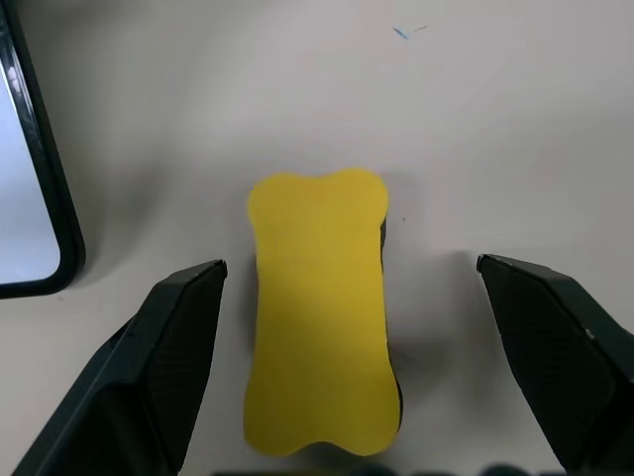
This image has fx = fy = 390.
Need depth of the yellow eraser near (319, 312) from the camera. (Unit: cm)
8.9 centimetres
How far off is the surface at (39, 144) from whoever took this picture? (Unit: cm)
9.0 centimetres
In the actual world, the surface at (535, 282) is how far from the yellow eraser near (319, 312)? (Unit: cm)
4.5 centimetres
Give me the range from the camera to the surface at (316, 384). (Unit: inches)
3.4 inches
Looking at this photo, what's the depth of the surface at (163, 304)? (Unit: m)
0.071 metres
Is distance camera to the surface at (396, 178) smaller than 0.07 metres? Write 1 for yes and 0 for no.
0
